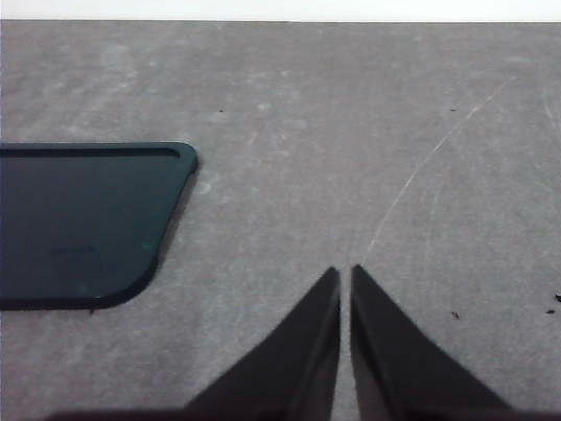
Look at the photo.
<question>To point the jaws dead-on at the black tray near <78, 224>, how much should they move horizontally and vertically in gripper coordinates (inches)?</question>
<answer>6.7 in to the left, 2.8 in down</answer>
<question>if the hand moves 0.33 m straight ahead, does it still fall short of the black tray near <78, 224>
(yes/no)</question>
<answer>no</answer>
